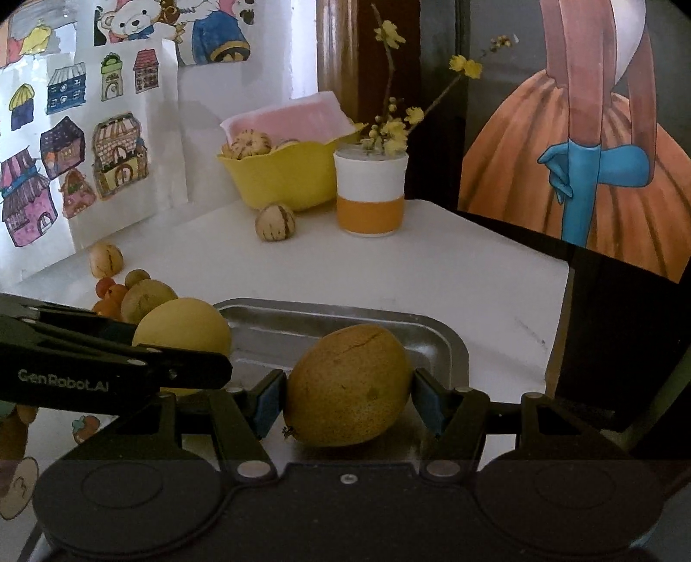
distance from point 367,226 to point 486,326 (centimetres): 17.8
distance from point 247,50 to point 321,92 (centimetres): 15.6
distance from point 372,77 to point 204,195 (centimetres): 32.6
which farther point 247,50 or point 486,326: point 247,50
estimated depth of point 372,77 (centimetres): 43.2
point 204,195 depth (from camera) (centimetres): 44.0
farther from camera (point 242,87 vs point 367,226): point 242,87
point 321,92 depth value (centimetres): 39.0
